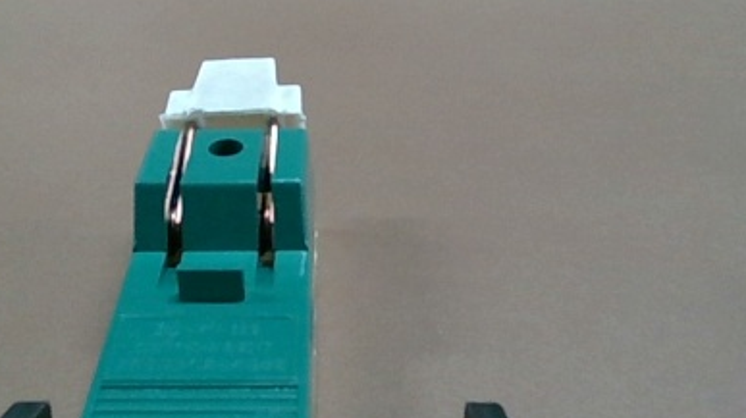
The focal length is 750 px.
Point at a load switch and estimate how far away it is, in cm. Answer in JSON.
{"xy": [203, 380], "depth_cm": 14.8}
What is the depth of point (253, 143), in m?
0.192
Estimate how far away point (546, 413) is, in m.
0.176
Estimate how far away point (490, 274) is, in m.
0.220
